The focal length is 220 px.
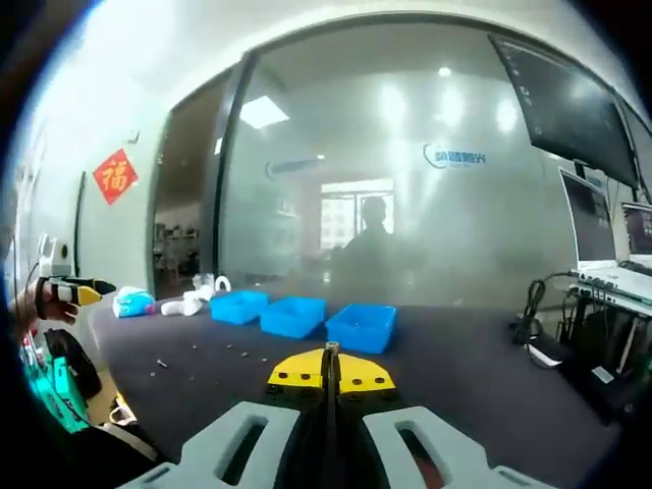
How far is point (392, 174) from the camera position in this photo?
0.706m

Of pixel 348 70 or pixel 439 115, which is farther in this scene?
pixel 348 70

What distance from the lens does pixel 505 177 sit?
57.3 cm

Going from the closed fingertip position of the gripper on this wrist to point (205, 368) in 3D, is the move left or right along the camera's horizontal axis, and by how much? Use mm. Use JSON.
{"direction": "left", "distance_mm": 232}

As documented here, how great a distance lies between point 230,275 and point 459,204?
1.020 m

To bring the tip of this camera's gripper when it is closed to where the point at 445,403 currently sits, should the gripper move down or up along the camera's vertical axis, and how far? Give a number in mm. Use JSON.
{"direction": "down", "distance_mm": 148}

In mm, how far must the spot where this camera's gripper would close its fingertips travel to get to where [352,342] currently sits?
288

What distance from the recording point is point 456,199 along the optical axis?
641 millimetres

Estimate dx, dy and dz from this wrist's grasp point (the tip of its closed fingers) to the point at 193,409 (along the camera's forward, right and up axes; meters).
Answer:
(0.042, -0.194, -0.144)

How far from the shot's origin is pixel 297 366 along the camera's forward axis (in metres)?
0.085

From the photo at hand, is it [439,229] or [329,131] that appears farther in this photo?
[329,131]

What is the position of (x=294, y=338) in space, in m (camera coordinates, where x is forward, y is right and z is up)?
(0.436, -0.093, -0.189)

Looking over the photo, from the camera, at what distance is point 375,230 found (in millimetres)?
733

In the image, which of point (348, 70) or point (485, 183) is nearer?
point (485, 183)

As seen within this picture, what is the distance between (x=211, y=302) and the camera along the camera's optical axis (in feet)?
1.657

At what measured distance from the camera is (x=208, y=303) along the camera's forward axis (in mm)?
642

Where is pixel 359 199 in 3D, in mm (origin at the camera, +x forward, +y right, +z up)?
(746, 76, 185)

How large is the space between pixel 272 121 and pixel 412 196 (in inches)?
28.40

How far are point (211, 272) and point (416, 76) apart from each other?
1.300 metres

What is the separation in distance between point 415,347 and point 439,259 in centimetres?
37.7

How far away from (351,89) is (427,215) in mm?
623

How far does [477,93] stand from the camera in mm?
568

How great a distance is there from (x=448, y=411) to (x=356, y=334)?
0.225 metres

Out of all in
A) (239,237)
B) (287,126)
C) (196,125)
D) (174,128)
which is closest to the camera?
(287,126)

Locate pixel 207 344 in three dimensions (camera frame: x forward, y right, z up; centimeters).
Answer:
(35.2, -26.6, -19.0)

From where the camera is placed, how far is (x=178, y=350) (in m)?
0.300

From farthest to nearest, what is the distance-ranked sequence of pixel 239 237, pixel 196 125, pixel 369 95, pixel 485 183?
pixel 196 125 > pixel 239 237 > pixel 369 95 > pixel 485 183
